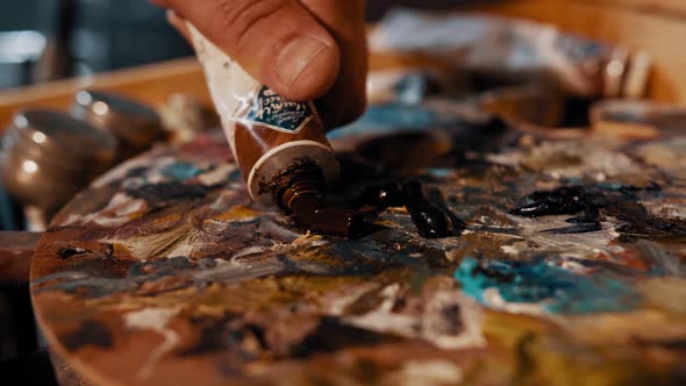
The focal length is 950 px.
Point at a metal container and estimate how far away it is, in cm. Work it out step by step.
Location: (120, 120)
Edge pixels: (76, 97), (157, 138)
Size in the image = √((157 − 76)² + (138 − 97)²) = 91 px
Physical size ≈ 4.5 cm
Depth = focal length × physical size / size in the image = 950 × 4.5 / 91 = 47.0 cm
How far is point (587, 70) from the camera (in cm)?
52.3
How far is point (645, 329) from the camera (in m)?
0.259
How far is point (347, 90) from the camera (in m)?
0.363
